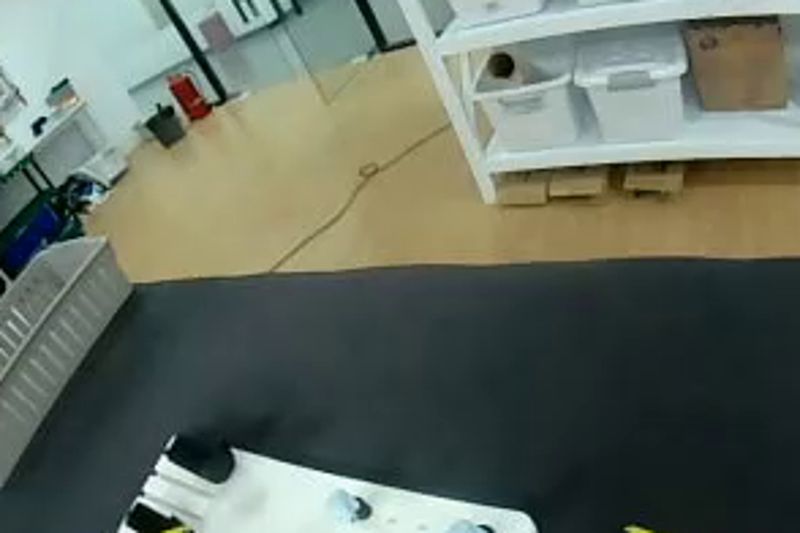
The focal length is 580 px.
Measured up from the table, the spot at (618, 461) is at 0.000 metres.
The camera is 0.271 metres above the table.
